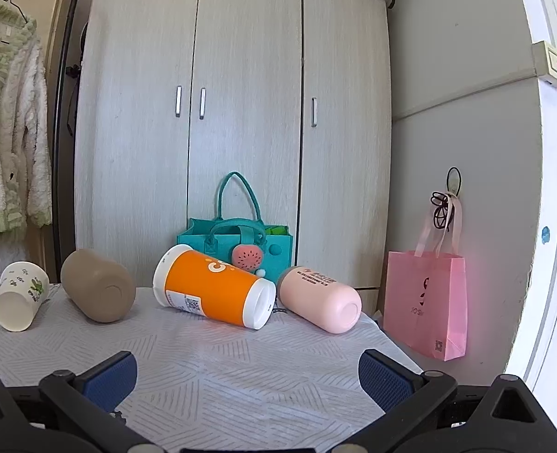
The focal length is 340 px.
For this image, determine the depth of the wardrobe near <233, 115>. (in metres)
1.015

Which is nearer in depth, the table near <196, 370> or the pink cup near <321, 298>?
table

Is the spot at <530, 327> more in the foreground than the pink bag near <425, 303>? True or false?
true

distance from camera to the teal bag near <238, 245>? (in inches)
33.1

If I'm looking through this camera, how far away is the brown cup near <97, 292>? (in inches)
13.4

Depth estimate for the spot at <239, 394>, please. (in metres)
0.250

